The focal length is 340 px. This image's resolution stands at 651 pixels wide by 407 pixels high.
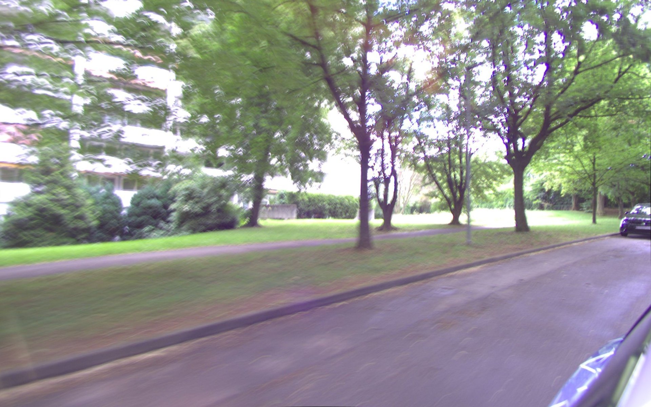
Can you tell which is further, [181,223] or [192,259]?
[181,223]

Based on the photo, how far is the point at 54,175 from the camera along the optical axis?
16.3 meters

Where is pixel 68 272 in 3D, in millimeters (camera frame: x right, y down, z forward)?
(-5856, 1617, 7793)

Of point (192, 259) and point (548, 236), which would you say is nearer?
point (192, 259)

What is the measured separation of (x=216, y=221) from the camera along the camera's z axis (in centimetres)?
2016

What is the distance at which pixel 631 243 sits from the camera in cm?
1164

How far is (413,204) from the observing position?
71539 millimetres

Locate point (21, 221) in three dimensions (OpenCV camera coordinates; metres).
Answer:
(-13.89, 0.97, 15.61)

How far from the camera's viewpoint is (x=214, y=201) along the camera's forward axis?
20690mm

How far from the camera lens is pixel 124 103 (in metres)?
5.74

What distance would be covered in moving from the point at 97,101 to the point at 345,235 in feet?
45.1

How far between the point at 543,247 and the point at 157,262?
443 inches

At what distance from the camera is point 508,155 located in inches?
621

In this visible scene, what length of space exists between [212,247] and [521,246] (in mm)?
10474

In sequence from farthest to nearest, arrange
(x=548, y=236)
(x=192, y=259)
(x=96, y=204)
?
(x=96, y=204)
(x=548, y=236)
(x=192, y=259)

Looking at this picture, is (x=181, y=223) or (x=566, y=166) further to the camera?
(x=566, y=166)

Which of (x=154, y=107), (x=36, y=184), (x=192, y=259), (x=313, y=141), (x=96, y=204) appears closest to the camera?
(x=154, y=107)

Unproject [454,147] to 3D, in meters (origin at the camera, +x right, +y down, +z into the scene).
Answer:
(9.76, -3.69, 24.69)

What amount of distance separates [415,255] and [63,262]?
975cm

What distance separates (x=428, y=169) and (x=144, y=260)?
902 inches

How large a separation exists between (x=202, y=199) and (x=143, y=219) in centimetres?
362

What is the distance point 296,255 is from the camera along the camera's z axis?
9214 millimetres

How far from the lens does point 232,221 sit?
825 inches
